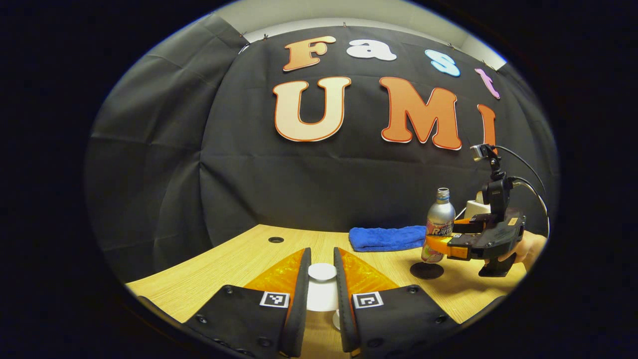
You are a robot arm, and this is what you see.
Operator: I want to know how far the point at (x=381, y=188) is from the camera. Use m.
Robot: approximately 0.570 meters
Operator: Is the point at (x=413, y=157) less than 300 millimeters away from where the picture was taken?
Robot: no
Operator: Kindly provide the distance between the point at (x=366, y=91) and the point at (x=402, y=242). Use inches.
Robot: approximately 25.1 inches
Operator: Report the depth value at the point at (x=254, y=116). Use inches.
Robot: approximately 23.3 inches
